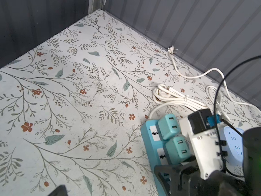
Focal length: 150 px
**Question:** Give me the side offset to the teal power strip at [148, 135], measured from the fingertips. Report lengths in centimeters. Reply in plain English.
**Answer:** The left/right displacement of the teal power strip at [148, 135] relative to the tool tip is 1.6 cm to the right.

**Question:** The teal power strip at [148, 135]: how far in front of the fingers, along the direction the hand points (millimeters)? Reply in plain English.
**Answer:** The teal power strip at [148, 135] lies ahead of the gripper tips, along the gripper axis, by 206 mm.

